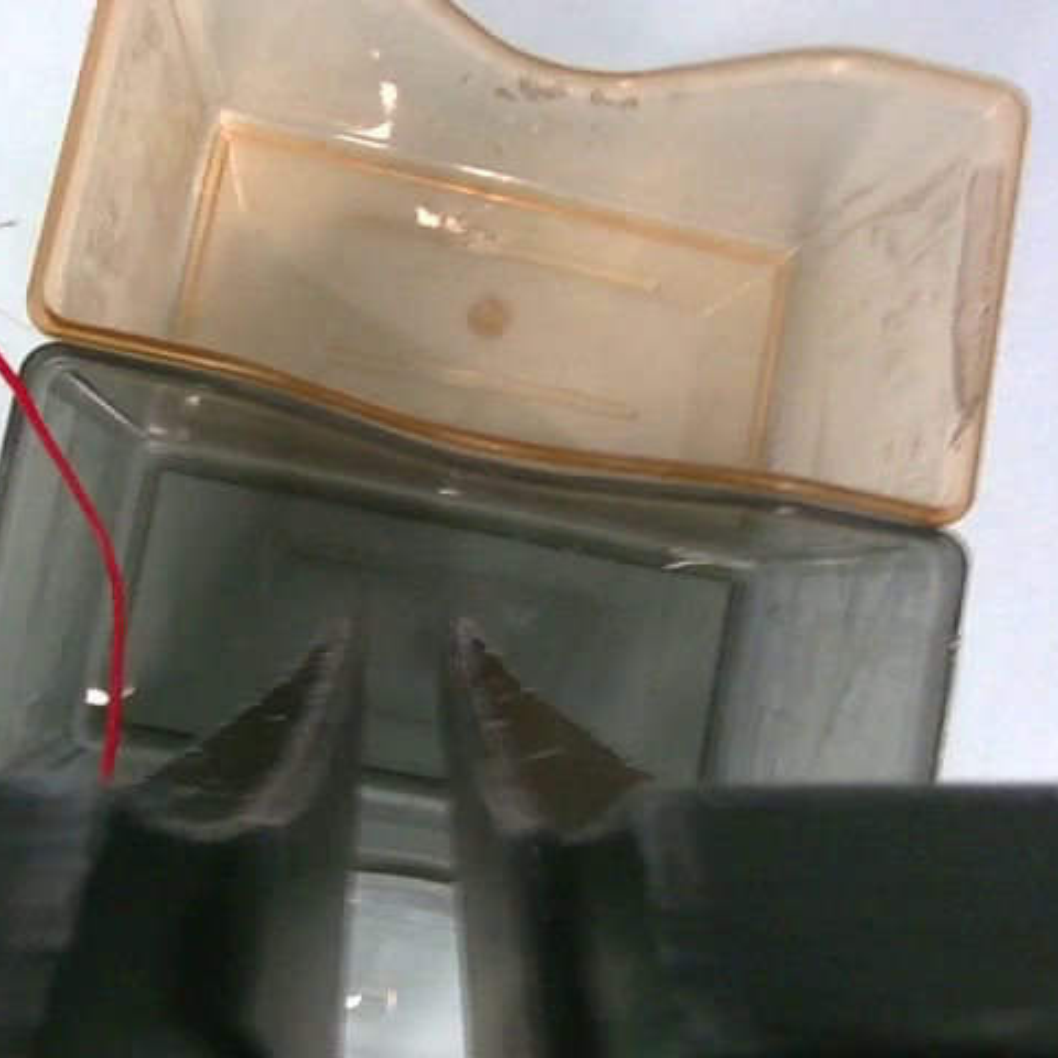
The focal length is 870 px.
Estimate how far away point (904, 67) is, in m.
0.15
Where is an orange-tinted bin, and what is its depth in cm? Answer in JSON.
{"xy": [133, 199], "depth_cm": 16.4}
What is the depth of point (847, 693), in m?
0.17
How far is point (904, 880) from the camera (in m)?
0.03
